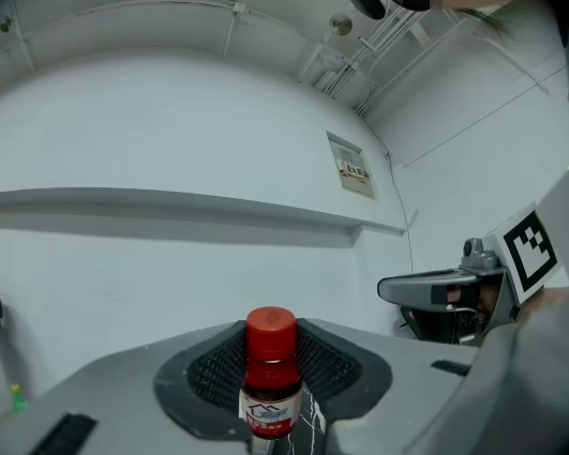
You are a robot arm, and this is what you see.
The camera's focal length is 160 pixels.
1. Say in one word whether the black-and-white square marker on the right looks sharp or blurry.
Sharp
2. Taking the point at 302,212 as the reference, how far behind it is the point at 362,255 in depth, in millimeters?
215
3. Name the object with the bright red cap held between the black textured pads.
a small bottle
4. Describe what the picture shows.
A gripper with black textured pads holds a small red-capped bottle in a white-walled room with pipes along the ceiling.
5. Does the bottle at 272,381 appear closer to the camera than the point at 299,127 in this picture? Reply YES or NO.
YES
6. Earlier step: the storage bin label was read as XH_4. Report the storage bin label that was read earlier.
XH_4
